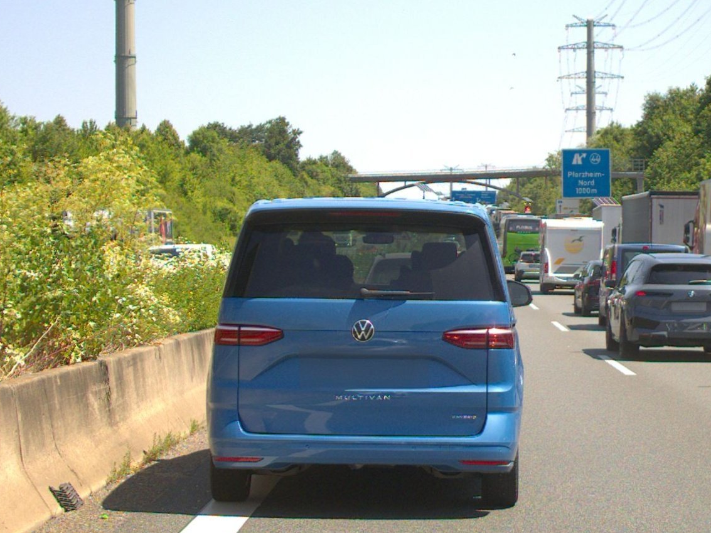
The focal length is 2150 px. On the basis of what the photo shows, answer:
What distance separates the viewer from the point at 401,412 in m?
12.4

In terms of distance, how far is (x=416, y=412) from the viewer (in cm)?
1236

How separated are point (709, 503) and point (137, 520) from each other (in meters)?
3.64

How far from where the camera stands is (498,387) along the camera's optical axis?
12.4 metres

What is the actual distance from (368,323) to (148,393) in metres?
4.14

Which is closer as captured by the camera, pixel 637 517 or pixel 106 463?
pixel 637 517

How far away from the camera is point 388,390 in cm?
1234

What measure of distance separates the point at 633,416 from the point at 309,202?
8.89 m

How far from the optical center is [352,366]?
40.6 ft

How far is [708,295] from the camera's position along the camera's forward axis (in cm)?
3294

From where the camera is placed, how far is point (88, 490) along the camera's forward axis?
12.9 m

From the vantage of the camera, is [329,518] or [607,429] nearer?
[329,518]

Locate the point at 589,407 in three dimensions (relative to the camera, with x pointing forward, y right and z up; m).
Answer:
(22.17, 2.42, -1.46)

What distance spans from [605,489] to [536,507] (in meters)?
1.31

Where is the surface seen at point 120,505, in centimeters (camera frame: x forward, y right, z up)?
(1306, -142, -143)

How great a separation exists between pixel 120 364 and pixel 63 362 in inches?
70.3

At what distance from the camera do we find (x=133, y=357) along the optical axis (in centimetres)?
1579

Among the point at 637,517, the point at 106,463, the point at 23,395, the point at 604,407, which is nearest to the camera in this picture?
the point at 23,395

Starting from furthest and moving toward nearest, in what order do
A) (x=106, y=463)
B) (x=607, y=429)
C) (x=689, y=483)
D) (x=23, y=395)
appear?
(x=607, y=429), (x=689, y=483), (x=106, y=463), (x=23, y=395)

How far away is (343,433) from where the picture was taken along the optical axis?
40.6ft

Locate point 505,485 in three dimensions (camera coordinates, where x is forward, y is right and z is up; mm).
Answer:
(12507, 874, -1272)

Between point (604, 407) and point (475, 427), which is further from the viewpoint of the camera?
point (604, 407)

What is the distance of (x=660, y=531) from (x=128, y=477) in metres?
3.79
